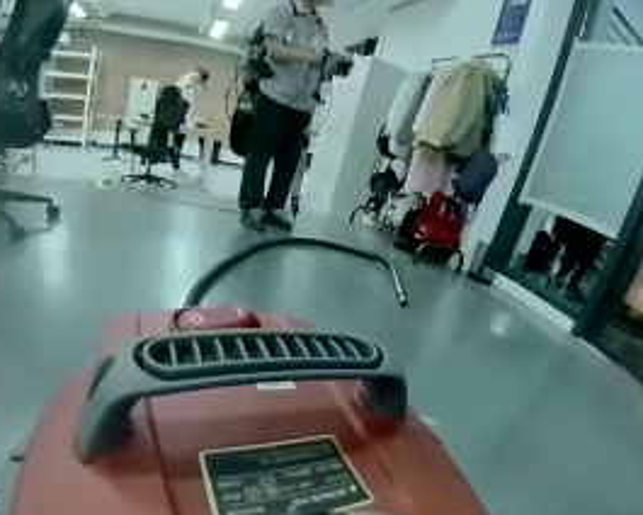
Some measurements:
- depth of the spot at pixel (593, 414)
- 0.99 m
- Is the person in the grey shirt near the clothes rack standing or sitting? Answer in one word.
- Standing
- Find the distance between the black hose at (292, 241) and the camera.
- 1.93 m
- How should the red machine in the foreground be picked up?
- Lift it by the grey top handle.
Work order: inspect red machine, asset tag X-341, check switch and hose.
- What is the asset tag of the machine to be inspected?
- The asset tag is X-341.
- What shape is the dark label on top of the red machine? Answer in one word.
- Rectangular
- Estimate depth: the spot at pixel (566, 154).
- 2.09 m
- what's the real distance the spot at pixel (243, 244) to the black hose at (292, 241)
- 0.28 m
